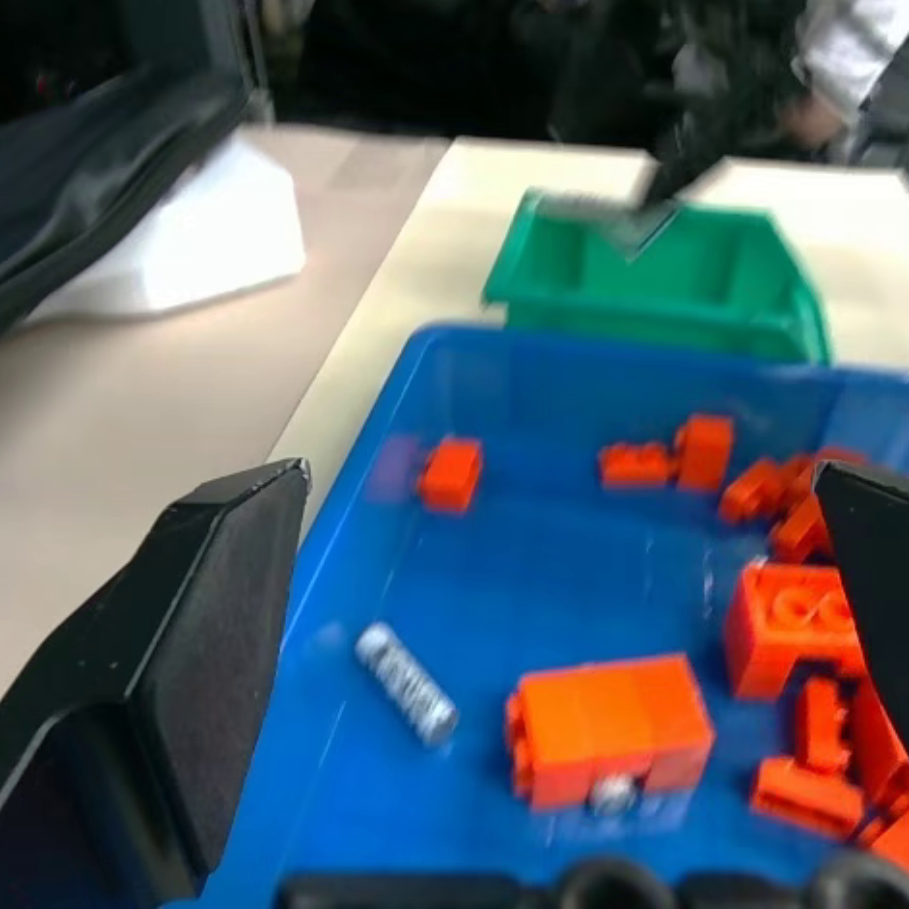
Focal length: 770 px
Should I advise someone starting from the orange building block near (589, 724) to search to the right in the image for the silvery battery near (410, 686)?
Answer:
No.
If sunlight bounced off a mirror at the silvery battery near (410, 686) and landed on the orange building block near (589, 724), which way in the frame would the reflected light travel, left or right?
Answer:
Right.
